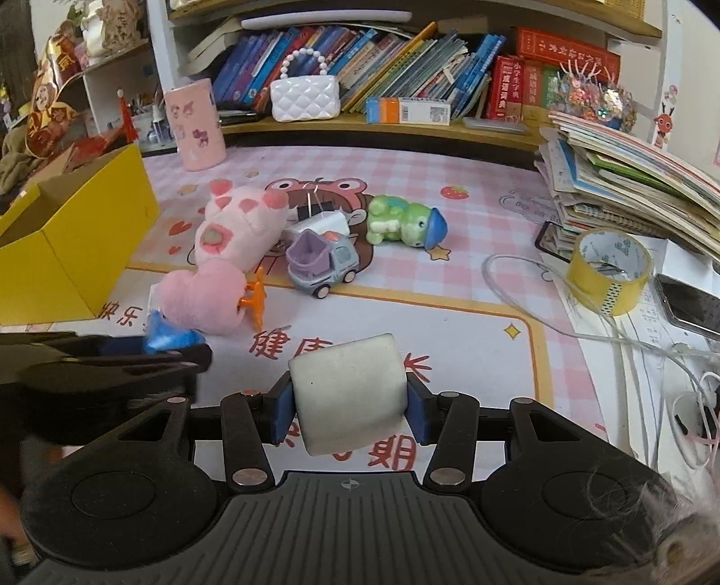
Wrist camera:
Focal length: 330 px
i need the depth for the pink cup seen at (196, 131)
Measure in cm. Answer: 48.0 cm
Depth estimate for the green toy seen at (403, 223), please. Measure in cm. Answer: 30.7 cm
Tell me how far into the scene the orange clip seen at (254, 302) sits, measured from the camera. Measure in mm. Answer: 246 mm
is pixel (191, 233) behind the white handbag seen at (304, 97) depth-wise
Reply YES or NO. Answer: NO
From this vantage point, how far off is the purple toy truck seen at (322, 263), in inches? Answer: 10.6 in
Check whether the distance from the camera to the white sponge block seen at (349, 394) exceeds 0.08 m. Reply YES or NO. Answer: YES
